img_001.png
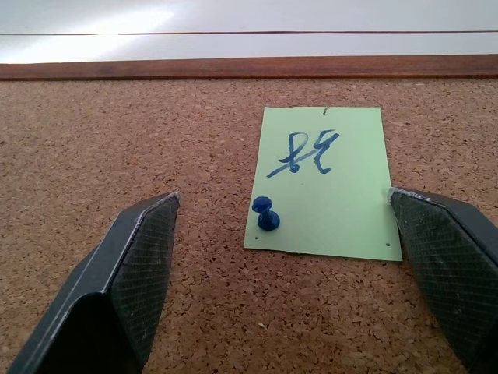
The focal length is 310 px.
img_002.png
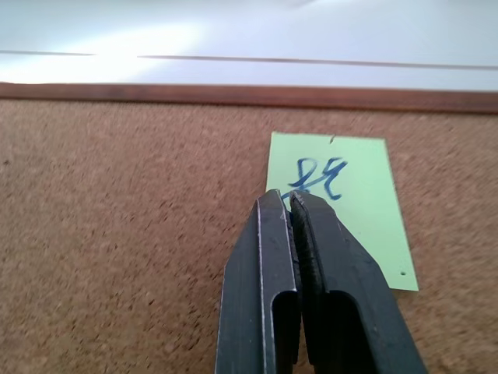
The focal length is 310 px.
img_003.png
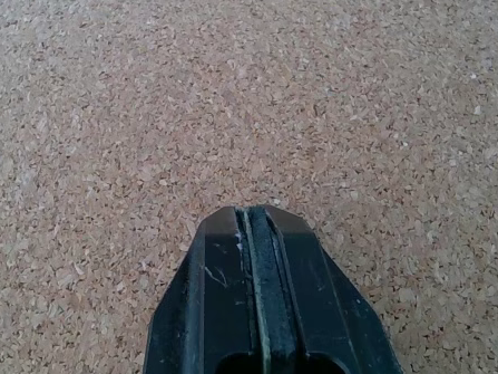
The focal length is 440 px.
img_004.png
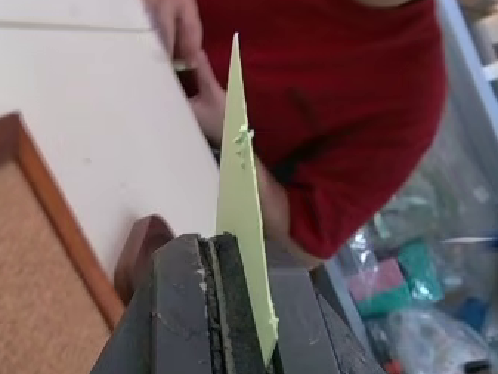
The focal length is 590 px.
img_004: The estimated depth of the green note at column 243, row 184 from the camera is ten centimetres.
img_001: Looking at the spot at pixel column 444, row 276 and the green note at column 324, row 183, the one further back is the green note at column 324, row 183.
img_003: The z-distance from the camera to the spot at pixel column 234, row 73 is fourteen centimetres.
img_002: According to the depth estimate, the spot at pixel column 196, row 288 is eleven centimetres from the camera.
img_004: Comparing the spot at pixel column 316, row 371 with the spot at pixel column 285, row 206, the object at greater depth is the spot at pixel column 285, row 206.
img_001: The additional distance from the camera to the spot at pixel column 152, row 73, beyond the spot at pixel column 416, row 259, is ten centimetres.
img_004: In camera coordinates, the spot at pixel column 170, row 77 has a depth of fifty-nine centimetres.
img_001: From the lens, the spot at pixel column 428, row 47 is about eighteen centimetres away.
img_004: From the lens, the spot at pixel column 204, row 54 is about seventy-seven centimetres away.
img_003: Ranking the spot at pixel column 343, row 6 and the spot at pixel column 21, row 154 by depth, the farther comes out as the spot at pixel column 343, row 6.
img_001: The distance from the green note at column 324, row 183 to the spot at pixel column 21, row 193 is thirteen centimetres.
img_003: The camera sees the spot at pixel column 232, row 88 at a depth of thirteen centimetres.
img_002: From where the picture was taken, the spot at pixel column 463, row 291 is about ten centimetres away.
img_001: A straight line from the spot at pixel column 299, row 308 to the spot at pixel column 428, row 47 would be eighteen centimetres long.
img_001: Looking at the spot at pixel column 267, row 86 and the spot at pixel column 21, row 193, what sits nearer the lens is the spot at pixel column 21, row 193.
